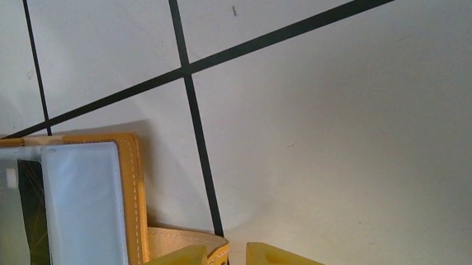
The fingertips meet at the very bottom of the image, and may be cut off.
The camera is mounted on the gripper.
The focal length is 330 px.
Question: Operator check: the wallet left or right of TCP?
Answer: Left

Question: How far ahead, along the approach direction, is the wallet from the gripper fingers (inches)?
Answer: 2.4 inches

